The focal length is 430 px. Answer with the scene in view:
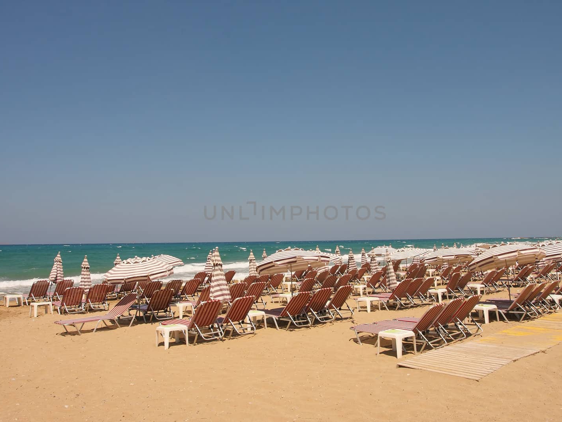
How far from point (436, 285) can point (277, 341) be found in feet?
36.0

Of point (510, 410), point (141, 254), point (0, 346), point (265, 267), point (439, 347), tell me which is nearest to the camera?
point (510, 410)

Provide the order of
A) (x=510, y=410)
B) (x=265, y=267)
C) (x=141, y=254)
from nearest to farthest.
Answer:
(x=510, y=410), (x=265, y=267), (x=141, y=254)

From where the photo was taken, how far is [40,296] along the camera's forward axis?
1276cm

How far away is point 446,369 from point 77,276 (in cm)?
2683

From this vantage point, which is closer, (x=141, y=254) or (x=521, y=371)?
(x=521, y=371)

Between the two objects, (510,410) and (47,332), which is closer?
(510,410)

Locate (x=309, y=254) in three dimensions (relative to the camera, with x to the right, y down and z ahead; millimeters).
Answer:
(788, 1190, 11708)

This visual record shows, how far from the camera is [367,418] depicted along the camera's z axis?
3624mm

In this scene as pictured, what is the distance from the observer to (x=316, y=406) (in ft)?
13.0

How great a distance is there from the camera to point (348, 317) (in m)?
8.78

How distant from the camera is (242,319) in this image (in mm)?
7439

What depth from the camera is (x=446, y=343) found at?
5.86 metres

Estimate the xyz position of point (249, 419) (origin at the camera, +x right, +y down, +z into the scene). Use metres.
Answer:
(-0.27, 1.80, 3.73)

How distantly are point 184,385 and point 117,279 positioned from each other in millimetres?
5356

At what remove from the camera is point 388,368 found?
16.6ft

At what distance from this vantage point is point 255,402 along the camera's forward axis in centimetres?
414

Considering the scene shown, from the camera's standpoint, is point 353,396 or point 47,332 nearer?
point 353,396

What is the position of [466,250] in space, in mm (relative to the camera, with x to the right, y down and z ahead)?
(6877, 1472, 15758)

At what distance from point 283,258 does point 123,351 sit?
4.92 meters

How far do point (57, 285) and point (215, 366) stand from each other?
937 centimetres

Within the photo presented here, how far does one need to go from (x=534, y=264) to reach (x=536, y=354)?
11557mm

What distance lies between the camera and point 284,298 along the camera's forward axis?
39.7ft
